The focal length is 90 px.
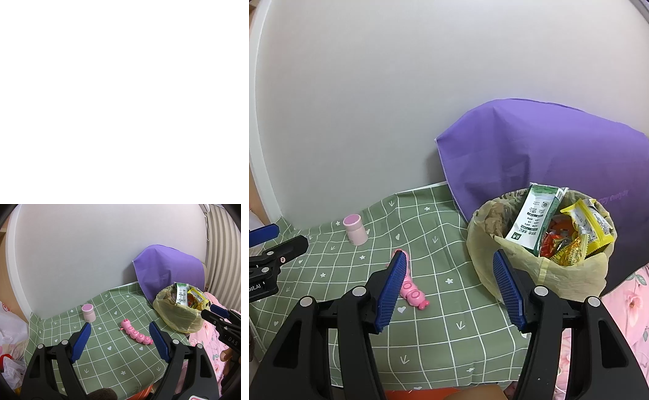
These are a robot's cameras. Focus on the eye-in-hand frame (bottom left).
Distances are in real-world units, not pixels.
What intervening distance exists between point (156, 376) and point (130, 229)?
0.62m

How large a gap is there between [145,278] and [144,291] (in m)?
0.07

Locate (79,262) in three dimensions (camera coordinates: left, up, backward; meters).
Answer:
(0.176, 0.168, -0.351)

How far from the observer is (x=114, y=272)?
0.43 meters

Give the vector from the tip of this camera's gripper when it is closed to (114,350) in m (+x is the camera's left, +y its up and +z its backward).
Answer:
(0.018, -0.130, -0.151)

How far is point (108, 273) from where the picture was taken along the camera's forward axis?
1.393 feet

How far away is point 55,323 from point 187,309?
578 millimetres

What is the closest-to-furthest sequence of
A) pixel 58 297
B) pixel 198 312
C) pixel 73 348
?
pixel 73 348 → pixel 198 312 → pixel 58 297

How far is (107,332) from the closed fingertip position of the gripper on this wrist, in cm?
23.4

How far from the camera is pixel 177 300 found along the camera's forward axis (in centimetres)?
32.8

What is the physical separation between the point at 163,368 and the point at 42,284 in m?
0.58

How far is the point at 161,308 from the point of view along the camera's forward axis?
37.4 centimetres

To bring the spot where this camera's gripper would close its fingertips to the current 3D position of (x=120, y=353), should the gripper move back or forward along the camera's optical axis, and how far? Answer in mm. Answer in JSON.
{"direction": "forward", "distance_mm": 141}

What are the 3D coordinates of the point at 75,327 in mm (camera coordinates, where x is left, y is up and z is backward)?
(197, -111, -361)

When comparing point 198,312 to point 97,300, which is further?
point 97,300

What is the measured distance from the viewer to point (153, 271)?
45.0 cm

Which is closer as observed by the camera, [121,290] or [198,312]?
[198,312]

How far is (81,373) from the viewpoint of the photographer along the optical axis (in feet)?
0.68

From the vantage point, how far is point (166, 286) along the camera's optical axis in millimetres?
460

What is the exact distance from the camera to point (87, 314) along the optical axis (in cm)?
36.2

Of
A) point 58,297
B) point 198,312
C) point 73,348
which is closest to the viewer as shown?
point 73,348

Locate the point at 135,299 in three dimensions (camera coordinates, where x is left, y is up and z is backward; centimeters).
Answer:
(-7.2, 1.0, -44.1)

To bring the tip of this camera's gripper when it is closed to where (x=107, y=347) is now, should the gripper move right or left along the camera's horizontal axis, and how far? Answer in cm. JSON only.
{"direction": "left", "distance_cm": 4.2}

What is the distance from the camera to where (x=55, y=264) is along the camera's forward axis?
304 millimetres

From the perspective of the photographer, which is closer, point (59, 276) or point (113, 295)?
point (59, 276)

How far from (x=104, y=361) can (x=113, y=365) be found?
0.106 ft

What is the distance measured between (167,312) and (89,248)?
43.2cm
